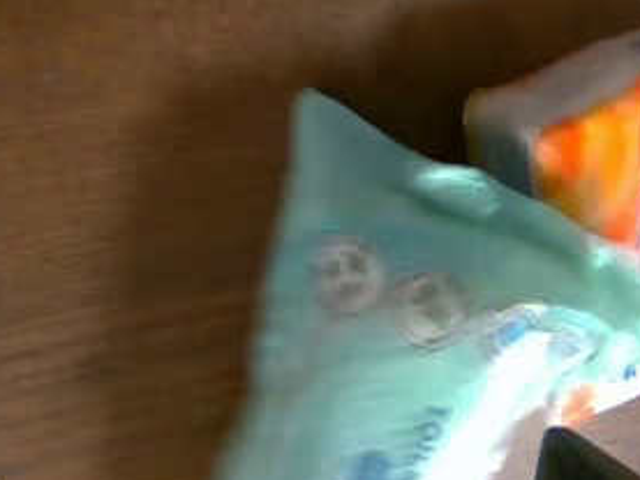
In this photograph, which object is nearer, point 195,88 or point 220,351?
point 195,88

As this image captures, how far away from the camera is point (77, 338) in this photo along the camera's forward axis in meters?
0.157

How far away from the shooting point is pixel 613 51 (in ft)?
0.472

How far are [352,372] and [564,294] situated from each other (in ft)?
0.125

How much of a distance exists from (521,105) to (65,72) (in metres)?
0.084

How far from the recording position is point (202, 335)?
0.165 m

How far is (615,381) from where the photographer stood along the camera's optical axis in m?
0.161

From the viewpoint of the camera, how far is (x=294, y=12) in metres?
0.140

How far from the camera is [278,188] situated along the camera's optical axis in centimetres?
15.4

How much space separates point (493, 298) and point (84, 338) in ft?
0.281

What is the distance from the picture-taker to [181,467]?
0.586ft

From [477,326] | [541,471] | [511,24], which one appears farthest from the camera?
[511,24]

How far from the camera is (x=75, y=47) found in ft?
0.435

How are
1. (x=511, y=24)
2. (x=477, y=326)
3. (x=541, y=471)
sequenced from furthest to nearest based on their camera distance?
(x=511, y=24), (x=477, y=326), (x=541, y=471)

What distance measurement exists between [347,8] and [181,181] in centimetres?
4.7

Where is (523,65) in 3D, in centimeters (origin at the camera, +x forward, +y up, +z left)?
(15.6, 3.6, -4.2)

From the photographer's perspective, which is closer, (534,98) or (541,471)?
(541,471)

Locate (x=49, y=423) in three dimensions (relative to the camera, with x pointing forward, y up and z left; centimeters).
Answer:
(16.5, -4.1, 6.0)

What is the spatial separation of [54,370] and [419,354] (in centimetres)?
8.1

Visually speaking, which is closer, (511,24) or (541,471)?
(541,471)

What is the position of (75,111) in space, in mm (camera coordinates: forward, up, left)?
(137, 24, 46)

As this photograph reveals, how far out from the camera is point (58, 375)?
16.0 cm

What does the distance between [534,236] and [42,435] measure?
0.113m
